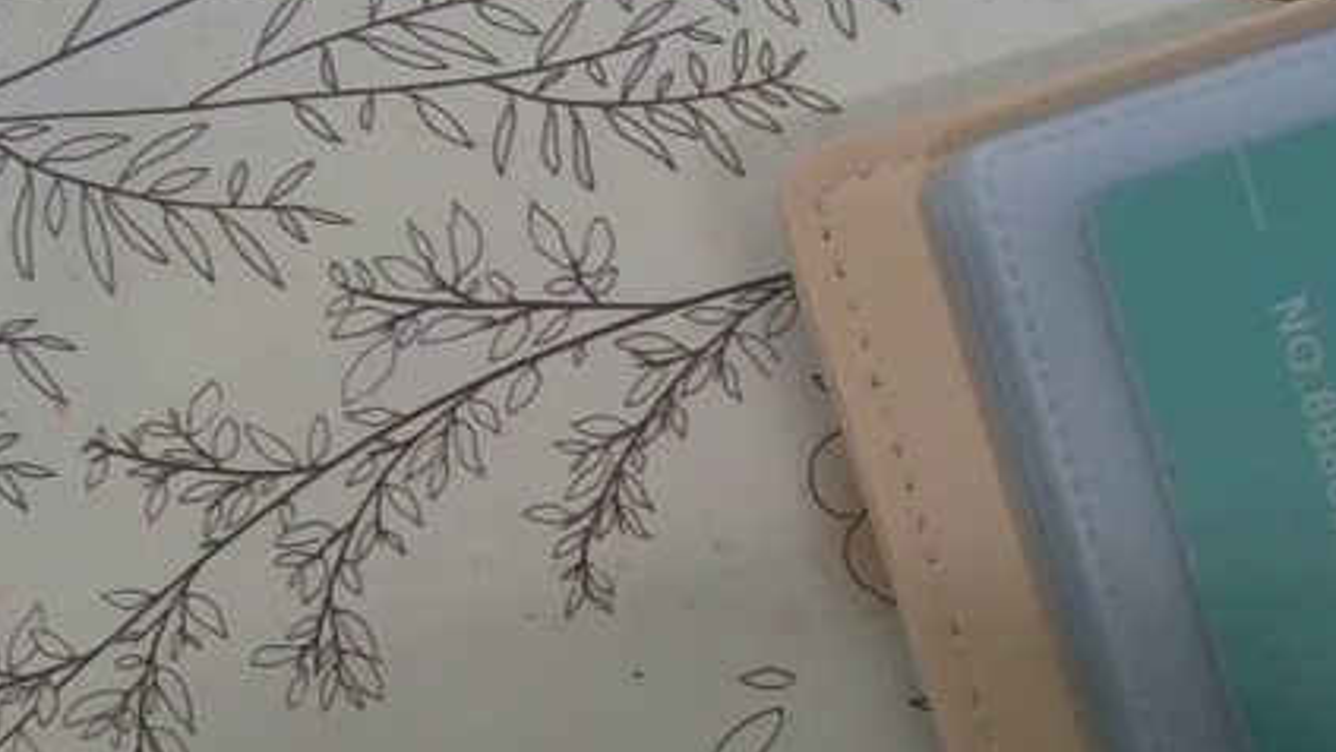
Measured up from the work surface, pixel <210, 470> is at 0 cm.
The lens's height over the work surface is 11 cm.
